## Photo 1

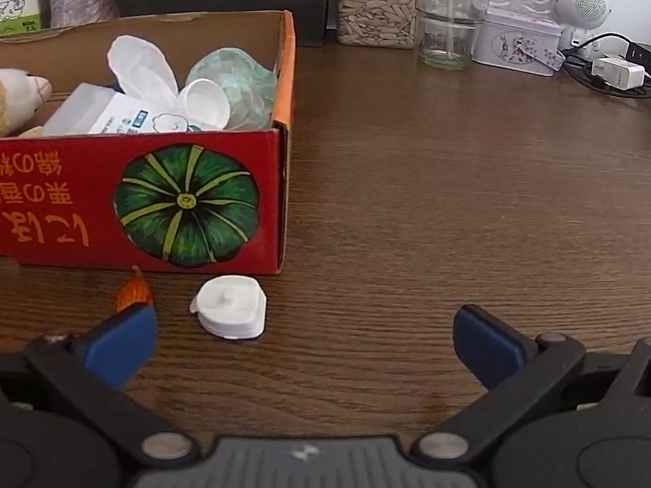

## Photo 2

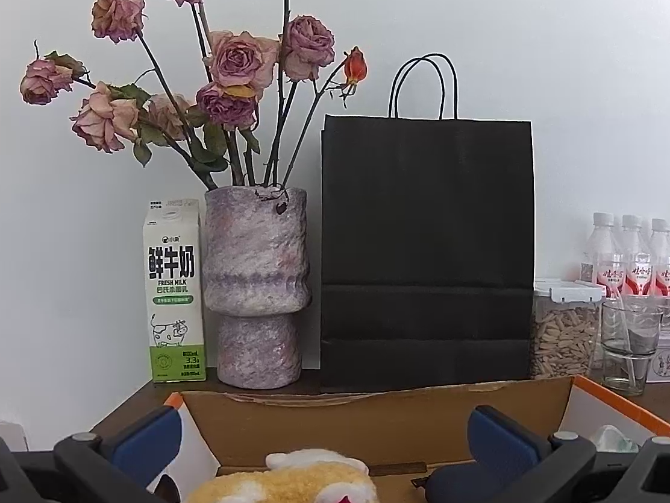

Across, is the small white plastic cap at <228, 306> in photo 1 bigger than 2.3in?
no
